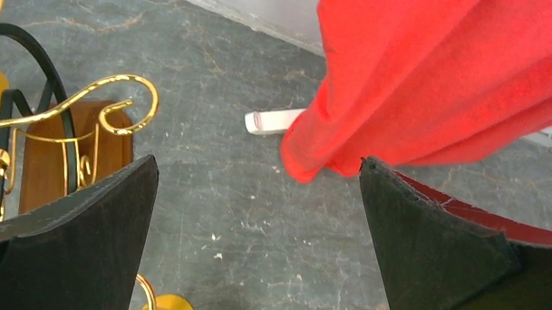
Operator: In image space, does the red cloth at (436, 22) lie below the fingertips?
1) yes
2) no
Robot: 2
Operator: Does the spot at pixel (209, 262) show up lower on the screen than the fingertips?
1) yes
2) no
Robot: 1
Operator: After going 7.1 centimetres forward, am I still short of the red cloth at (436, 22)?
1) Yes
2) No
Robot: 1
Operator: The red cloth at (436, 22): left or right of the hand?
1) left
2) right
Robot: 2
